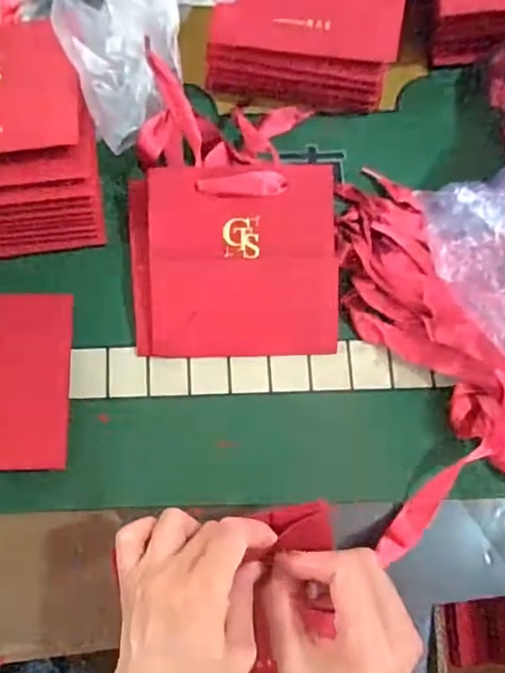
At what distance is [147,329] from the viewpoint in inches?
17.46

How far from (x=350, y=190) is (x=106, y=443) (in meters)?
0.281

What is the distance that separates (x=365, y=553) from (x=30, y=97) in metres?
0.373

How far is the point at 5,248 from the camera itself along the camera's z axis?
44.4 cm

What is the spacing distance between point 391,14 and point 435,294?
209mm

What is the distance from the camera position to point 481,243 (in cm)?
40.9

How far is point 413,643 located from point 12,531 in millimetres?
273

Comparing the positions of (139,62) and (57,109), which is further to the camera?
(139,62)

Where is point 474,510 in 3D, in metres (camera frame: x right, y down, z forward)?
(0.159, 0.130, 0.436)

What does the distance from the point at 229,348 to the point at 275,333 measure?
0.037 meters

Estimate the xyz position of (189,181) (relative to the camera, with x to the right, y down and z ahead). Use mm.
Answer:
(-50, -112, 448)

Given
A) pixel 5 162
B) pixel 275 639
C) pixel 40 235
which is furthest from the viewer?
pixel 40 235

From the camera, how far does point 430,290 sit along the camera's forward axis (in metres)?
0.441

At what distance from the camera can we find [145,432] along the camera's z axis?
1.399 ft

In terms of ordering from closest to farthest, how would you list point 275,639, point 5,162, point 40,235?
1. point 275,639
2. point 5,162
3. point 40,235

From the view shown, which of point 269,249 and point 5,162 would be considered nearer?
point 5,162

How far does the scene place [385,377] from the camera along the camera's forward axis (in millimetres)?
462

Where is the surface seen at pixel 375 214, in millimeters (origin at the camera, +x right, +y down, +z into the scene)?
(91, -90, 482)

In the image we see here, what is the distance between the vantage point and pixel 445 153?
0.532 metres

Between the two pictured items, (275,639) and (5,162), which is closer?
(275,639)

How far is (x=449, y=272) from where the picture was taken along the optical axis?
43.1 cm

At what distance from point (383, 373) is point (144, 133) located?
0.256 m

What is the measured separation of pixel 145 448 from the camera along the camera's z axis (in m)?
0.422
